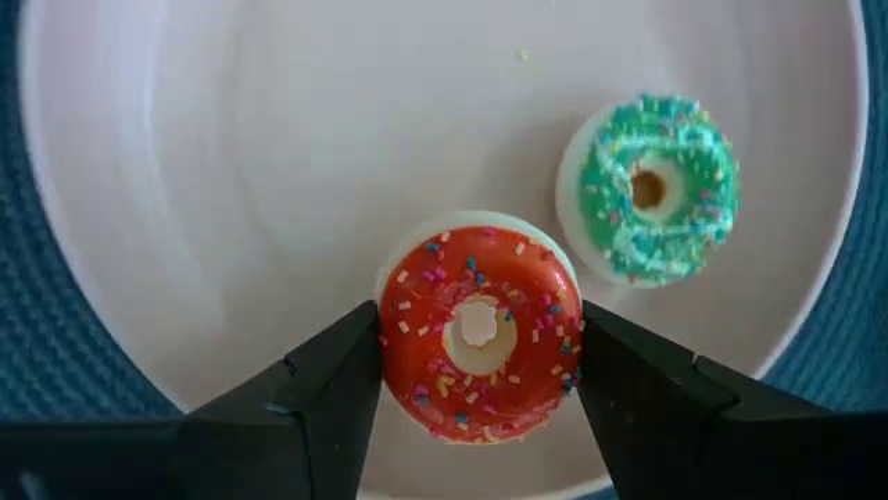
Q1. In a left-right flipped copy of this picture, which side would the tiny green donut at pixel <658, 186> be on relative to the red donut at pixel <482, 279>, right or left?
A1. left

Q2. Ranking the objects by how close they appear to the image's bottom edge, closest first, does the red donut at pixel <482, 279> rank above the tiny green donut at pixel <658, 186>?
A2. yes

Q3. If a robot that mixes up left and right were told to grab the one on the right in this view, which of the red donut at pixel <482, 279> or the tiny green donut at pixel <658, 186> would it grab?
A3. the red donut

